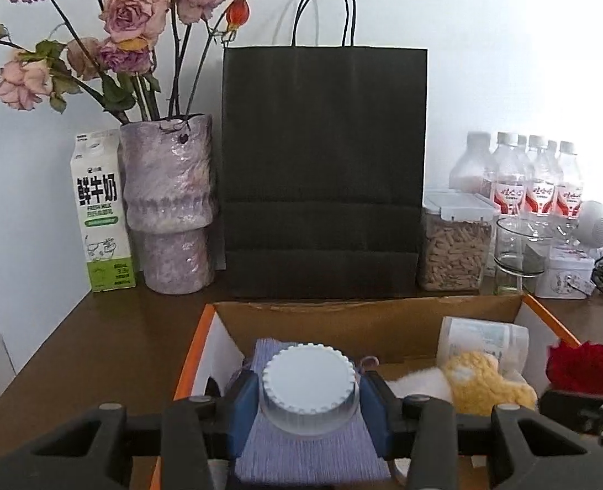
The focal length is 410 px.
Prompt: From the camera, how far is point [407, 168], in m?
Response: About 0.493 m

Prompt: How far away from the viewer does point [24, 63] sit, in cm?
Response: About 35.9 cm

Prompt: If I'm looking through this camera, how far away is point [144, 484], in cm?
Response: About 25.8 cm

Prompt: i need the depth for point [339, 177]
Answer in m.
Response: About 0.508 m

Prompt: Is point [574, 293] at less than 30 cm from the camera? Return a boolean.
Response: False

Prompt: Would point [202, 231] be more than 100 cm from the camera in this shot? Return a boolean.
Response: False

